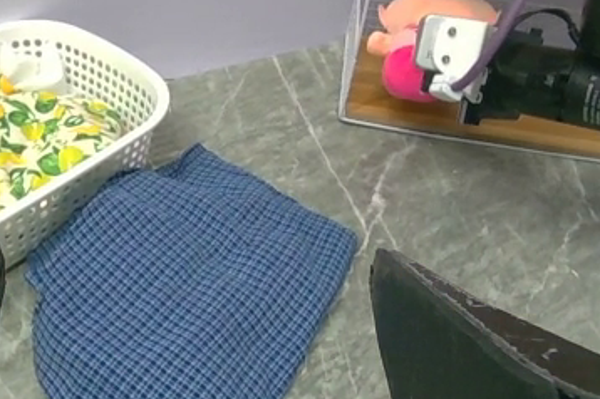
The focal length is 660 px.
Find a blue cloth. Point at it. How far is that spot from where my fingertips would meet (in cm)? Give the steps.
Where the fingertips would meet: at (186, 261), depth ~ 14.9 cm
Blue cloth: at (190, 284), depth ~ 50.2 cm
Ahead = object depth - fingertip depth = 50.2 - 14.9 = 35.3 cm
Right of the fingertips ~ -1.1 cm
Down from the fingertips ~ 5.9 cm
Straight-line distance = sqrt(ahead**2 + right**2 + down**2) = sqrt(35.3**2 + (-1.1)**2 + 5.9**2) = 35.8 cm
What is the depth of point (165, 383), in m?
0.441
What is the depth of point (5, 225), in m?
0.501
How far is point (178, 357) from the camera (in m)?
0.453
